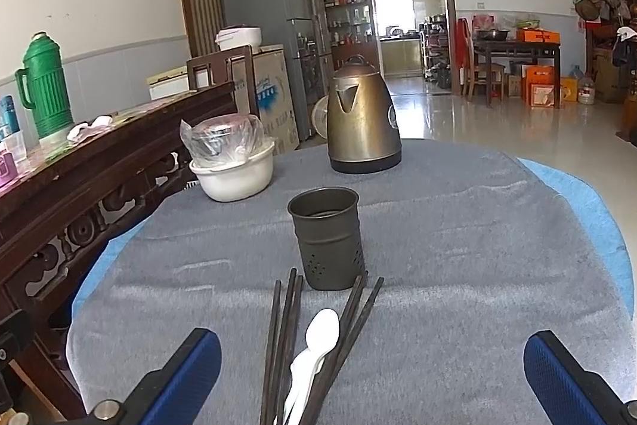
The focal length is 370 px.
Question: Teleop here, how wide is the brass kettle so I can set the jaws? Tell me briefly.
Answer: The width of the brass kettle is 5.1 inches.

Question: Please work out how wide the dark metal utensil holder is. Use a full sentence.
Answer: The width across the dark metal utensil holder works out to 2.7 inches.

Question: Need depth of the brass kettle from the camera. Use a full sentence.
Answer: The camera is separated from the brass kettle by 25.8 inches.

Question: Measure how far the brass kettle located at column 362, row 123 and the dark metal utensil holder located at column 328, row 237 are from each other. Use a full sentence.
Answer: A string stretched from the brass kettle to the dark metal utensil holder would measure 13.7 inches.

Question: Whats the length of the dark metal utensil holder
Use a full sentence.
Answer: The longest measurement of the dark metal utensil holder is around 4.6 inches.

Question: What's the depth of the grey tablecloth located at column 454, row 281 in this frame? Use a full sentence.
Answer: Looking through the camera, the grey tablecloth is about 15.6 inches away.

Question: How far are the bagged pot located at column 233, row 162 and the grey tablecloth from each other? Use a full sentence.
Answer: The distance of the bagged pot from the grey tablecloth is about 16.9 inches.

